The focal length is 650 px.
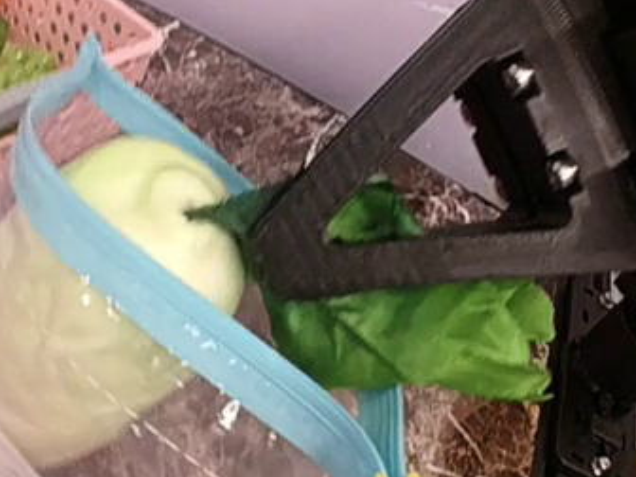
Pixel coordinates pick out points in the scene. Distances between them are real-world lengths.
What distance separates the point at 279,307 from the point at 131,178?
0.140ft

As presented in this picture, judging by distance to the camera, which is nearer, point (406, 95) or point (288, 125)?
point (406, 95)

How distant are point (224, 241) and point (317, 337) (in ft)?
0.10

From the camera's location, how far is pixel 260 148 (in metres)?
0.49

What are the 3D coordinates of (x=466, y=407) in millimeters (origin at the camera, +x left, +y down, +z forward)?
(-90, 104, 382)

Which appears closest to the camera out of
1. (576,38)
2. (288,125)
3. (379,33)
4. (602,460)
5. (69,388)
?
(576,38)

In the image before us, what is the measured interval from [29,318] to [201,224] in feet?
0.14

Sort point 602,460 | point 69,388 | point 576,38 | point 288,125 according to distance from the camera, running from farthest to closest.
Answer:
point 288,125 > point 602,460 > point 69,388 > point 576,38

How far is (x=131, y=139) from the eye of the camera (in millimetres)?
147

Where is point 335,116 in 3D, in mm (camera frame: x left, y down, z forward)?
(-15, -106, 561)

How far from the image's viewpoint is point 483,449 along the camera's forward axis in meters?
0.36

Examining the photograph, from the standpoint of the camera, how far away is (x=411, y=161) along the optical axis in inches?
21.98

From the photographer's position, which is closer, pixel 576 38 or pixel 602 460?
pixel 576 38

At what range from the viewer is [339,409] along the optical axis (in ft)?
0.37

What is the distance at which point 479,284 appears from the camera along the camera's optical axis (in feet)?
0.45

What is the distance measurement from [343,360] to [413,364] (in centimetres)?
1.6

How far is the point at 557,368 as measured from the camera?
43.8 cm

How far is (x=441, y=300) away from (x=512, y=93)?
46mm

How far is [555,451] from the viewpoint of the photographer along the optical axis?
0.38 meters

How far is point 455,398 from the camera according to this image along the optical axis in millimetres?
384

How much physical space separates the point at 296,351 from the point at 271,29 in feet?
1.78

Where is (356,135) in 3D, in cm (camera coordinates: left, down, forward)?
(-0.7, -2.0, 12.7)

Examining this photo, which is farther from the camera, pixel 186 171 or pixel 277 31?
pixel 277 31
